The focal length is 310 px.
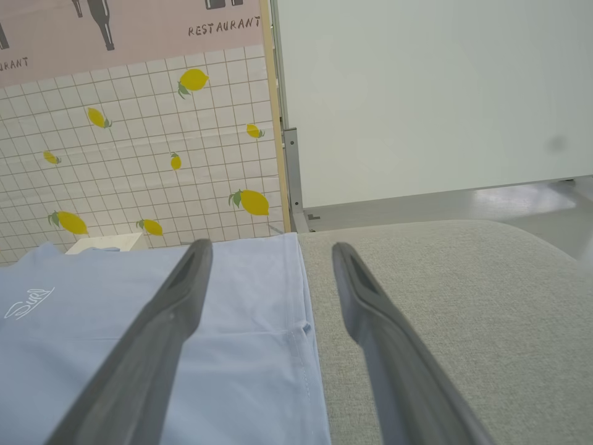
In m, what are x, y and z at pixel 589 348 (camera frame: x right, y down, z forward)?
(0.220, 0.095, 0.244)

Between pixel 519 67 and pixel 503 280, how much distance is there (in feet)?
3.084

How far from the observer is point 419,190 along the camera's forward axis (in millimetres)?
1125

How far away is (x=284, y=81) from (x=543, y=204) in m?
1.040

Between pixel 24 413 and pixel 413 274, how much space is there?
0.361m

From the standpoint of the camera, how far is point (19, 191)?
826 millimetres

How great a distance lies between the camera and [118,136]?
30.82 inches

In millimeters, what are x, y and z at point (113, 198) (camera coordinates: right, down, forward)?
(-550, -72, 865)

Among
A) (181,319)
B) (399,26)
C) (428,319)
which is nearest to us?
(181,319)

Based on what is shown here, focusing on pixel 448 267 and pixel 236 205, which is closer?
pixel 448 267

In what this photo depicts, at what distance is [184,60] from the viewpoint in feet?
2.345

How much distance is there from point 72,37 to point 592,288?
3.337ft

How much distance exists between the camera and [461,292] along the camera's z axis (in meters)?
0.304

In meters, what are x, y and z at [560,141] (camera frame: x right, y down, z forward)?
(0.872, -0.267, 1.081)

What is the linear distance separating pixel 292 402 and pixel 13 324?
0.309 meters

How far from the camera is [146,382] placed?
0.060 m

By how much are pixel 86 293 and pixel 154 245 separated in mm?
657

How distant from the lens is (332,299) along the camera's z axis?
0.302 meters

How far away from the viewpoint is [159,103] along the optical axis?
754 millimetres

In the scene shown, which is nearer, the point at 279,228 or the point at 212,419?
the point at 212,419

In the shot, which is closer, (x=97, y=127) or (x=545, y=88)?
(x=97, y=127)

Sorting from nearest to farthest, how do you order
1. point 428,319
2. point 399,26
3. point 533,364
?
point 533,364 < point 428,319 < point 399,26

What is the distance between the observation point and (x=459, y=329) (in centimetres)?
26.4
